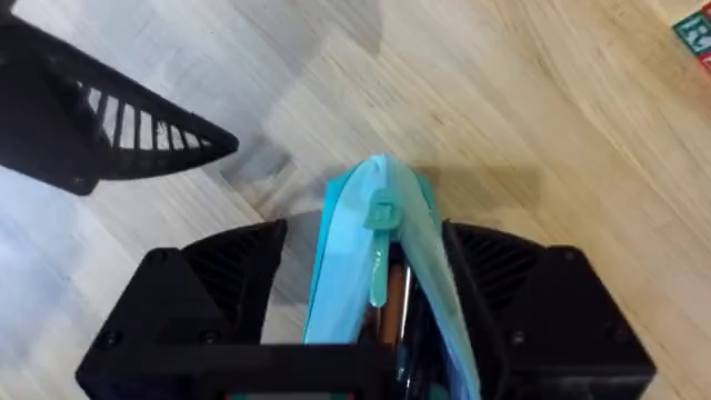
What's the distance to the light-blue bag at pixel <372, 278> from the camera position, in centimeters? 20.3 centimeters
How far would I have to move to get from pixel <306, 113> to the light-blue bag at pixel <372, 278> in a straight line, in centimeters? 15.0 centimeters
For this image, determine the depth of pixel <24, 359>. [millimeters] 301 millimeters
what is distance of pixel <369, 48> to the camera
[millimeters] 303 millimeters
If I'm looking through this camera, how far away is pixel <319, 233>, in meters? 0.288 meters
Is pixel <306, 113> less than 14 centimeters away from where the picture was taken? no
